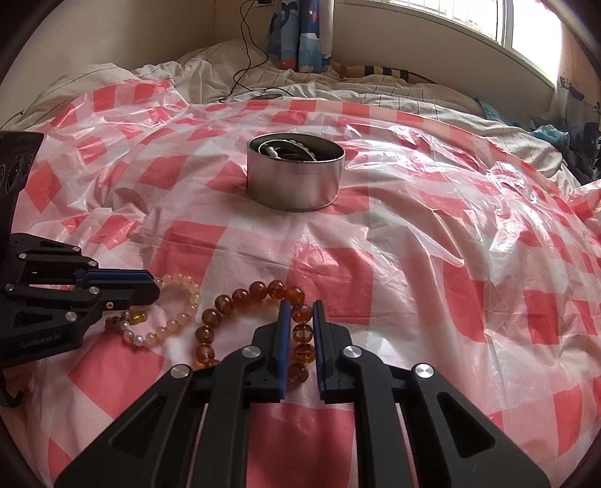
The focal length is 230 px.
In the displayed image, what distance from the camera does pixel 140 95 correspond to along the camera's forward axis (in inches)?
13.02

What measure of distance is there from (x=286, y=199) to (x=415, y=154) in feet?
0.831

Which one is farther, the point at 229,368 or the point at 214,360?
the point at 214,360

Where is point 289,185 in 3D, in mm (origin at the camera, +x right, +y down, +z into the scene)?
(-11, -58, 195)

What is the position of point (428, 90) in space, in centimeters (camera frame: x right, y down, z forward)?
(47.3, -60.4, 60.8)

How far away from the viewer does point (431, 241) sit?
6.40 inches

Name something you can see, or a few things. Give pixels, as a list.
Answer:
- black cable (253, 62)

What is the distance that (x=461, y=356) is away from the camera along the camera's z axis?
94 millimetres

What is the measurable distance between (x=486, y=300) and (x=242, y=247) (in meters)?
0.196

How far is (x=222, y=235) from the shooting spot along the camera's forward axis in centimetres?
16.9

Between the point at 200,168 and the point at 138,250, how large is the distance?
123 millimetres

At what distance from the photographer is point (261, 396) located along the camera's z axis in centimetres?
6.6

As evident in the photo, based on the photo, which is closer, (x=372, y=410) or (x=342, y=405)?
(x=372, y=410)

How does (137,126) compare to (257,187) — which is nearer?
(257,187)

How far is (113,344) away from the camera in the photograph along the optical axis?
106 mm

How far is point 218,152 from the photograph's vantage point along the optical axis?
0.261 m

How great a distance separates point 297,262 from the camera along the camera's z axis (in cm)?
15.5

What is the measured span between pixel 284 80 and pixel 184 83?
331 mm
